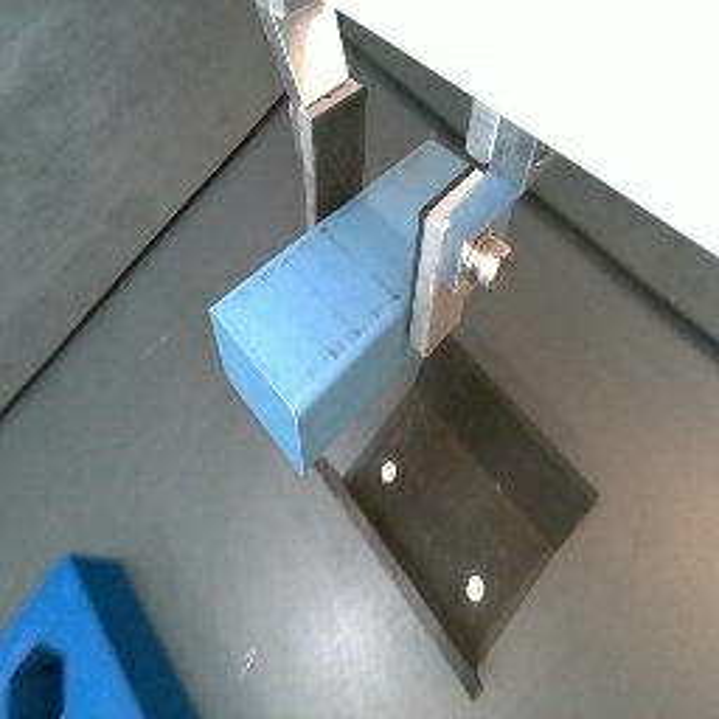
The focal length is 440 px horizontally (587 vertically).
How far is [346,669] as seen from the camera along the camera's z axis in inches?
10.92

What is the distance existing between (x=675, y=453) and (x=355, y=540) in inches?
8.20

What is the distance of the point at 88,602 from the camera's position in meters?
0.271

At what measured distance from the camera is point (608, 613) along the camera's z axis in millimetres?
257

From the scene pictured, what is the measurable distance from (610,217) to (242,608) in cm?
32.7

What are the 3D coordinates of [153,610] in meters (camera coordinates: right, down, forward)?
(-0.142, 0.134, 0.313)

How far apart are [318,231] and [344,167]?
19 millimetres

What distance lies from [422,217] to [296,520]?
0.767 ft

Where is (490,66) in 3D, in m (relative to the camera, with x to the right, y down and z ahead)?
(0.024, -0.038, 0.075)

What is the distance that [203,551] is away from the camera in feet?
1.044

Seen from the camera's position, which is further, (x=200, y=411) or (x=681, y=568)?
(x=200, y=411)

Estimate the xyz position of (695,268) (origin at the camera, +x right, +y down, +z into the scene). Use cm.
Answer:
(22.2, -4.6, 28.1)

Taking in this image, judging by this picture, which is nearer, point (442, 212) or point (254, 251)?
point (442, 212)

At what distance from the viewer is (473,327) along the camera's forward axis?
12.81 inches

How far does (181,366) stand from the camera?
36.7 cm

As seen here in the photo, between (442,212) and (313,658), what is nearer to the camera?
(442,212)

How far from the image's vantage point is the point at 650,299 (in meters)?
0.305

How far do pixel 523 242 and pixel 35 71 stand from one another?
400 mm

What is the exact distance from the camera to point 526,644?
26.1 cm

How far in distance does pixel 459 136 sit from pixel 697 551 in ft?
0.926

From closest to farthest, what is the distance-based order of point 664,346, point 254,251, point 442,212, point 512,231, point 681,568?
point 442,212 < point 681,568 < point 664,346 < point 512,231 < point 254,251

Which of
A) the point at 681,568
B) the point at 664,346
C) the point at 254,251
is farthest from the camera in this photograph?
the point at 254,251

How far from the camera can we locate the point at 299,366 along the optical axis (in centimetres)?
12.4
